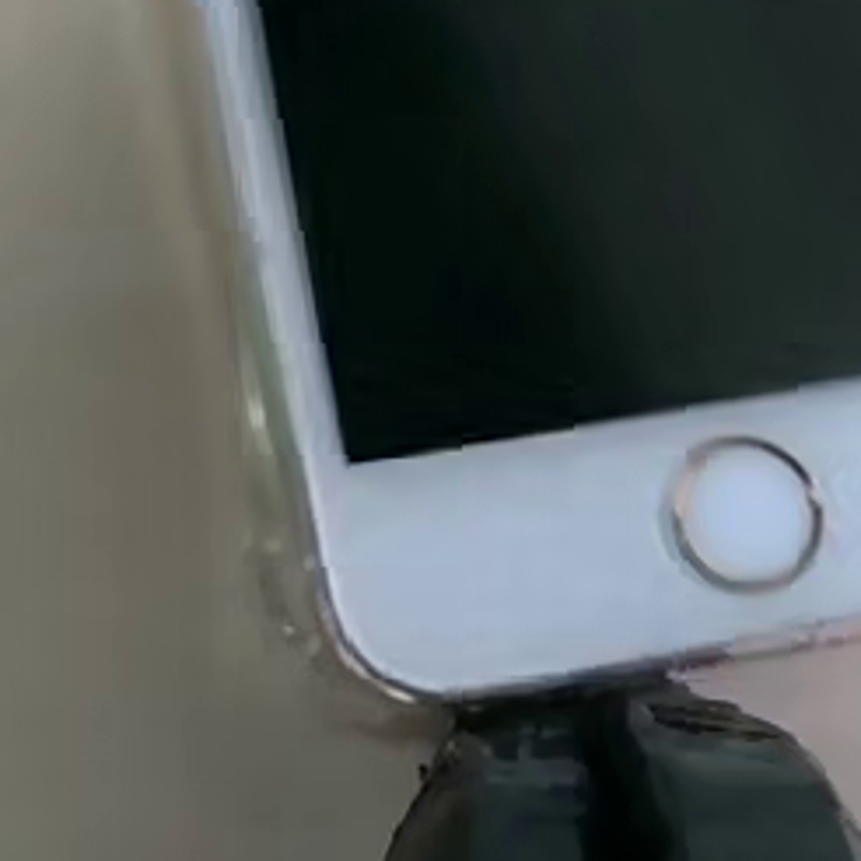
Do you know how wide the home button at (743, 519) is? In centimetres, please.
Approximately 1.1cm.
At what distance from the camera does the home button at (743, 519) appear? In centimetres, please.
Approximately 9.7cm.
